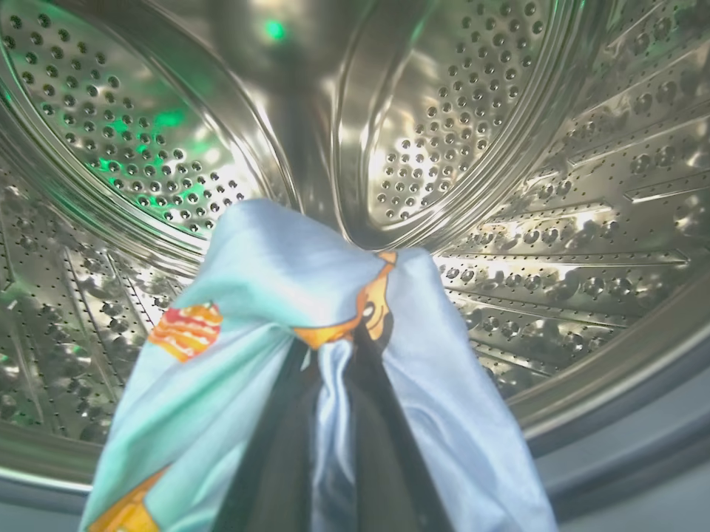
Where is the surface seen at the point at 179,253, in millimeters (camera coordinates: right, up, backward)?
(-192, 14, -388)

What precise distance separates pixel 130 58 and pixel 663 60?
394 millimetres

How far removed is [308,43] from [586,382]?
0.292 m

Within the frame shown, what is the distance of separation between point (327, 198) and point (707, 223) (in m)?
0.283

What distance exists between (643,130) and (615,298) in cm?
11.8

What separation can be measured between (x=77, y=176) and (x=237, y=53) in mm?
203

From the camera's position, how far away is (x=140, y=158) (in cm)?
33.7

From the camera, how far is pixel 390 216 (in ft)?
1.295

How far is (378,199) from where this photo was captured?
38.2 centimetres

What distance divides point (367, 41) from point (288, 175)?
137 millimetres

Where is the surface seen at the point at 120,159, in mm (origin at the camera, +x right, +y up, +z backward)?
(-226, 103, -334)

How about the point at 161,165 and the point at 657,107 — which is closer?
the point at 657,107

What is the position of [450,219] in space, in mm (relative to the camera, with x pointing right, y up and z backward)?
(100, 49, -382)

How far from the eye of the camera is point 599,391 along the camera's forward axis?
0.440ft

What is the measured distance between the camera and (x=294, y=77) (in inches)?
11.66

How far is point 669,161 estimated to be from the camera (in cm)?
22.7

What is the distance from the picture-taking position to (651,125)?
239mm

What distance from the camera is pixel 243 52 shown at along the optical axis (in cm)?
28.2

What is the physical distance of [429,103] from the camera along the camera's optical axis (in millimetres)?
333

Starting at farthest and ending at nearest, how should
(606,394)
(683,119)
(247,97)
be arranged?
(247,97)
(683,119)
(606,394)

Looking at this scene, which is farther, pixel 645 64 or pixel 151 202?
pixel 151 202

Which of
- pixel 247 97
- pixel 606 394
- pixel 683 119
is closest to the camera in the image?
pixel 606 394

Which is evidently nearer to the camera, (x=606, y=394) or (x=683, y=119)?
(x=606, y=394)
